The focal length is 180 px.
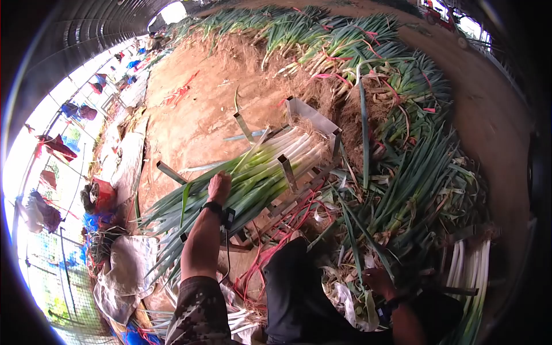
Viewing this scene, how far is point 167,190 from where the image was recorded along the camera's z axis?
3.735ft

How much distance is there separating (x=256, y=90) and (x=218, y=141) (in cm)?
55.4

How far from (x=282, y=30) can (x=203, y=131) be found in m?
1.18

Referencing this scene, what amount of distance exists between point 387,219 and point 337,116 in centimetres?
62.1

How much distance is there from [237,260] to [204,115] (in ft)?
3.93

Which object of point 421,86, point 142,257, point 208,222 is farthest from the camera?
point 142,257

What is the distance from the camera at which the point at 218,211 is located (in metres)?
0.46

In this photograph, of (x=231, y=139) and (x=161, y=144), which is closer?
(x=231, y=139)

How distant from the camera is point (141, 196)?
46.39 inches

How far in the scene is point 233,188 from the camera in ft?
2.14

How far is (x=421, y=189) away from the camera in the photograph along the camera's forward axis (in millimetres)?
628

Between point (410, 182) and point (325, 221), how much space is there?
0.47 metres

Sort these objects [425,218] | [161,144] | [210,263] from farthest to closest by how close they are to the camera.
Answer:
[161,144] → [425,218] → [210,263]

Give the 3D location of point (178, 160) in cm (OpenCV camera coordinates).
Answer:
(-73.9, -8.4, 123.7)

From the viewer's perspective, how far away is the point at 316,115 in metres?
0.78

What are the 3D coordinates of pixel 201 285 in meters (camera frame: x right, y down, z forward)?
(-0.118, 0.189, 0.230)

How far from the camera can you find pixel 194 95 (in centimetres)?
162.2

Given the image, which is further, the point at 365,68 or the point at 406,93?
the point at 365,68

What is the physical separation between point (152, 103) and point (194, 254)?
254.6cm

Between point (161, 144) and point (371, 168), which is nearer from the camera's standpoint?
point (371, 168)

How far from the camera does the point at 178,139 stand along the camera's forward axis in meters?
1.35

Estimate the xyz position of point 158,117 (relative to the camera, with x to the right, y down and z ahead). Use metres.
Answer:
(-1.332, -0.627, 1.665)

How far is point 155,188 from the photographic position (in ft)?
3.84
